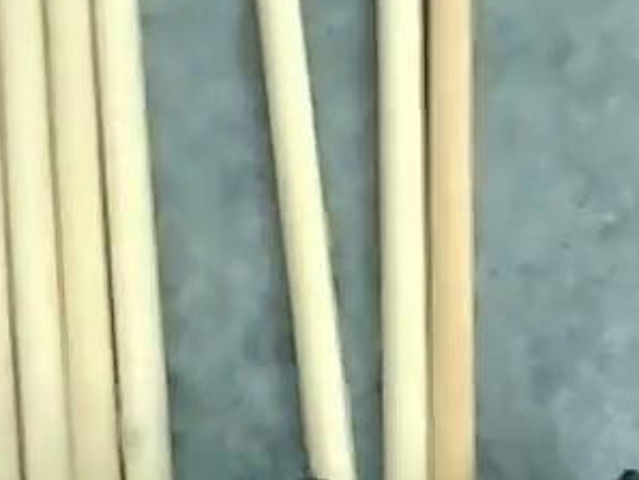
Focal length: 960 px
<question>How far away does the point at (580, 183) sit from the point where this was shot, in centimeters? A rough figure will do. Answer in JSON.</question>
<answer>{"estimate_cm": 15}</answer>
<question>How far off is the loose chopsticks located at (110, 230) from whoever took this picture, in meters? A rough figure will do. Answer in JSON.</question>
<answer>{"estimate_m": 0.15}</answer>
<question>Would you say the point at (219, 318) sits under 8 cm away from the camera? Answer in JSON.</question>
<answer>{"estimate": false}</answer>
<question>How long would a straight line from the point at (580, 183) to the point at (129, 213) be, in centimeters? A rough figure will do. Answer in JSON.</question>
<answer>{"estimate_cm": 7}</answer>
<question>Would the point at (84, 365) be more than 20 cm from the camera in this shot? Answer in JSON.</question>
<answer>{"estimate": false}</answer>
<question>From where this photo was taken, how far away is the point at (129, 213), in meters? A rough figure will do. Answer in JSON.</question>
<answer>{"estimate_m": 0.14}</answer>
